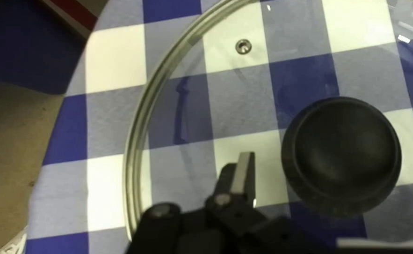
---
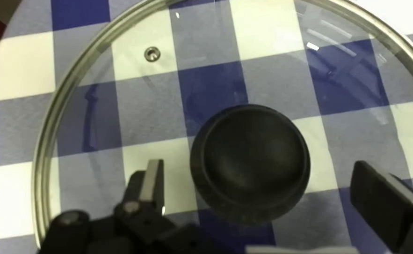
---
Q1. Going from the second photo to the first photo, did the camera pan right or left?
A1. Left

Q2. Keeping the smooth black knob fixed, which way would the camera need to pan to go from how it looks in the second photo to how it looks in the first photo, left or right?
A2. Left

